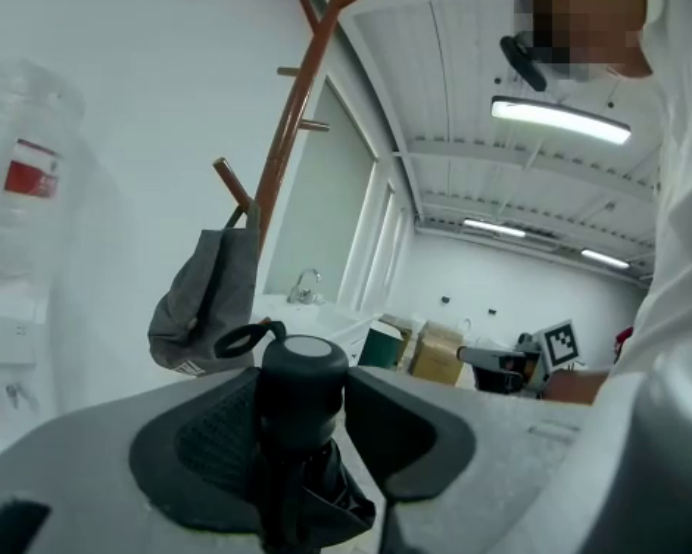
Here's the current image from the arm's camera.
Tell which is farther away: the folded umbrella near (299, 433) or the point at (370, 180).
point at (370, 180)

How do the point at (421, 257) and the bag near (199, 304) compare, which is closer to the camera?
bag near (199, 304)

Pick the nearer of the point at (435, 112) and the point at (309, 179).
point at (309, 179)

Estimate depth: the point at (199, 204). [m]
0.73

How far into the scene is the point at (480, 156), counting from the camera, in m?
2.30

What's the distance to the point at (461, 229) from the camera position, in m?
4.93

